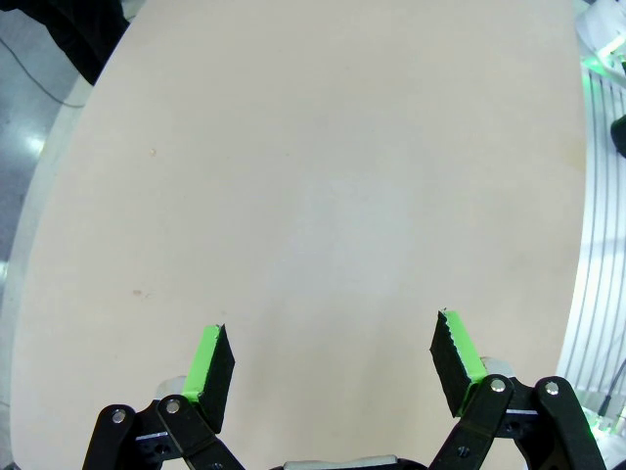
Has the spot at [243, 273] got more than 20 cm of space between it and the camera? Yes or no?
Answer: Yes
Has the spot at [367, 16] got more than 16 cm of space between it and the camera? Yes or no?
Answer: Yes
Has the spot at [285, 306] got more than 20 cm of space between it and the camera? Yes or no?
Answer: Yes
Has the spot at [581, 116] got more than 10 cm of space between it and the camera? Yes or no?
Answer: Yes
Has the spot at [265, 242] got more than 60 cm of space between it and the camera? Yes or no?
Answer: No
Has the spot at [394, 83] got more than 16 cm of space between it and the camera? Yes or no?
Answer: Yes
